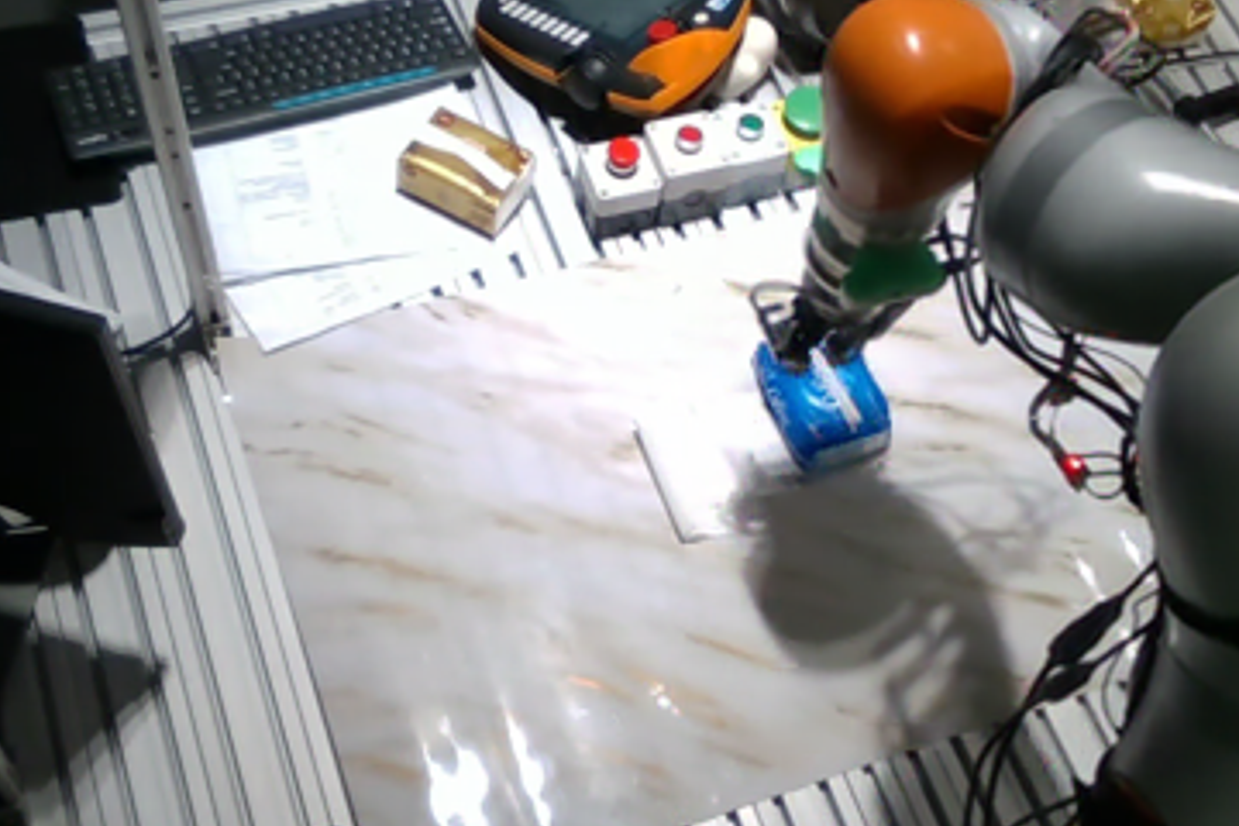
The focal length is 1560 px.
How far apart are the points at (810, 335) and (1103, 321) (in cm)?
45.9
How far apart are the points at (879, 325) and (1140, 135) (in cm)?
49.6
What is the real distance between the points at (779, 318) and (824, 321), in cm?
3.9
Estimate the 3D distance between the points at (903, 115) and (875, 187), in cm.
8.3
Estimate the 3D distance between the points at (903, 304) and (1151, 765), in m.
0.536
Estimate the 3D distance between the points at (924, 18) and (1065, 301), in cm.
23.2
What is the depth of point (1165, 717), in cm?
92.1
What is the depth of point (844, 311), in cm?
127.6
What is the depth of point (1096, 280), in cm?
88.6
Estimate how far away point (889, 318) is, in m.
1.359
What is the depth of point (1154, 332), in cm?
90.1
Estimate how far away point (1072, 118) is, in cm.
91.0
